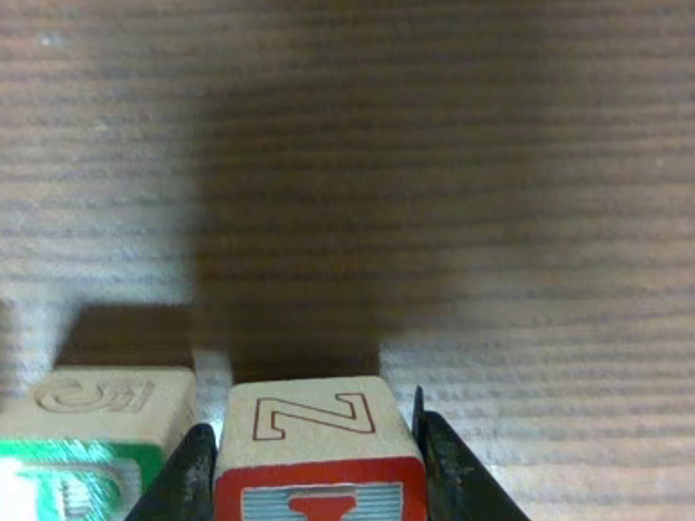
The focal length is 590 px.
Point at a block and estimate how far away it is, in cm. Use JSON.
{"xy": [320, 473], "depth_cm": 8.1}
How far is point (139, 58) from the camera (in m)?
0.107
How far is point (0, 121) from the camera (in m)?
0.109
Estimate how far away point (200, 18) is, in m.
0.106
